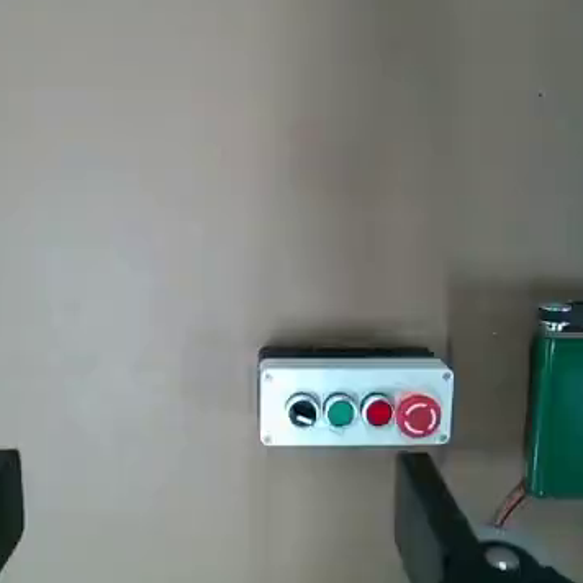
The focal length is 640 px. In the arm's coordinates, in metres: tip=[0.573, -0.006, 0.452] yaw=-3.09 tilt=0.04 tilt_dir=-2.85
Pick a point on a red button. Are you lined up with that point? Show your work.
Red button: pixel (416, 411)
Going straight down, the gripper lands at: (228, 253)
Gap right in the picture ≈ 0.162 m
Gap up in the picture ≈ -0.129 m
Picture right, in the arm's axes = (cos(yaw), sin(yaw)) = (cos(-3.09), sin(-3.09)) = (-0.999, -0.052)
Picture up, in the arm's axes = (-sin(yaw), cos(yaw)) = (0.052, -0.999)
Move = gap right · picture right + gap up · picture up = 0.162 · (-0.999, -0.052) + (-0.129) · (0.052, -0.999) = (-0.169, 0.120) m
New position = tip + move = (0.573, -0.006) + (-0.169, 0.120) = (0.404, 0.114) m
Distance to move = √((-0.169)² + 0.120²) = 0.207 m
Lined up (within 0.02 m)? 0.207 ≥ 0.02, so no
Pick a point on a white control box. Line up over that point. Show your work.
White control box: pixel (318, 402)
Going straight down, the gripper lands at: (228, 253)
Gap right in the picture ≈ 0.079 m
Gap up in the picture ≈ -0.123 m
Picture right, in the arm's axes = (cos(yaw), sin(yaw)) = (cos(-3.09), sin(-3.09)) = (-0.999, -0.052)
Picture up, in the arm's axes = (-sin(yaw), cos(yaw)) = (0.052, -0.999)
Move = gap right · picture right + gap up · picture up = 0.079 · (-0.999, -0.052) + (-0.123) · (0.052, -0.999) = (-0.085, 0.119) m
New position = tip + move = (0.573, -0.006) + (-0.085, 0.119) = (0.488, 0.113) m
Distance to move = √((-0.085)² + 0.119²) = 0.146 m
Lined up before moving (within 0.02 m)? 0.146 ≥ 0.02, so no
